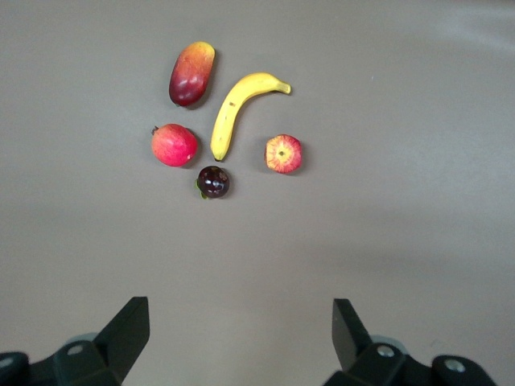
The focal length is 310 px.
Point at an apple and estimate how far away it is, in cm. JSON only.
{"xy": [284, 153], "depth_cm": 53.6}
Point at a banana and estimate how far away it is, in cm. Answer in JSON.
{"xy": [236, 106], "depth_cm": 56.5}
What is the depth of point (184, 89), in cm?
55.4
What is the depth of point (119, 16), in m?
0.599
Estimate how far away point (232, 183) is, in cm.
61.4
